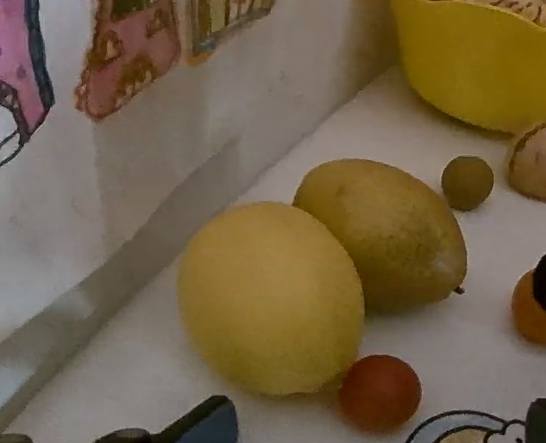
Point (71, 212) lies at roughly 15.2 cm from the camera.
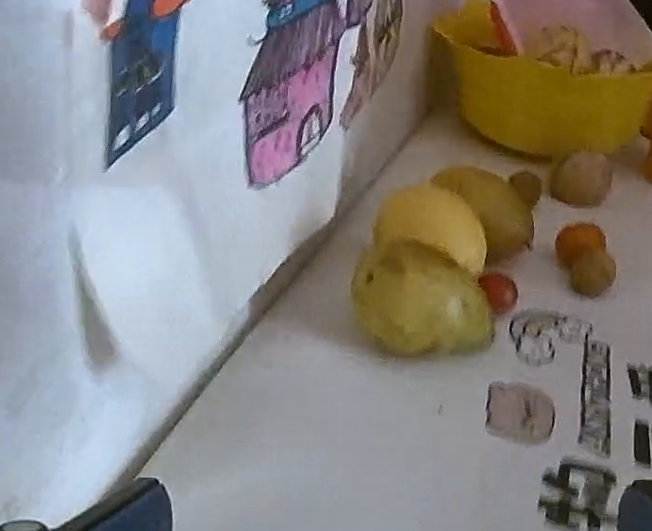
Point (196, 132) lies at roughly 23.7 cm from the camera.
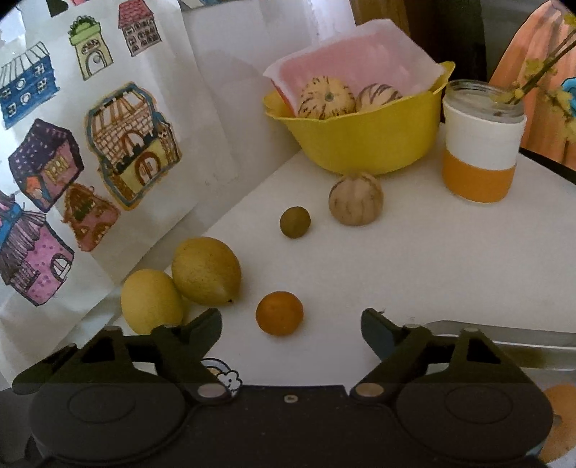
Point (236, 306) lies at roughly 21.8 cm from the camera.
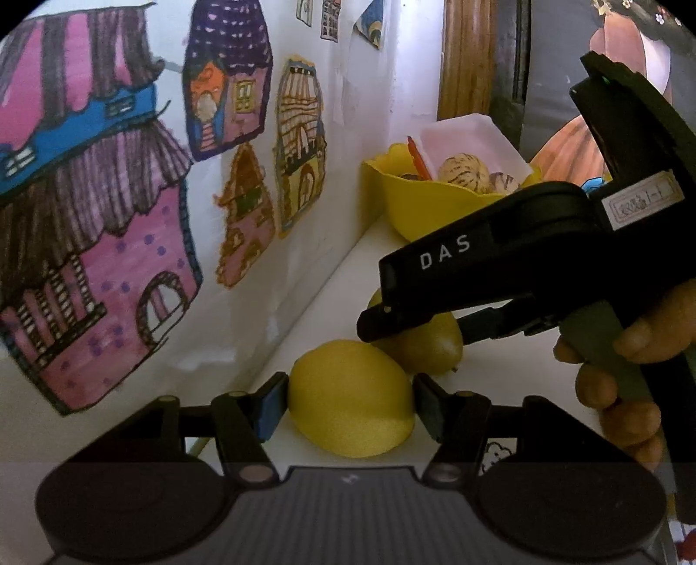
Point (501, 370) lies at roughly 21.2 cm from the camera.
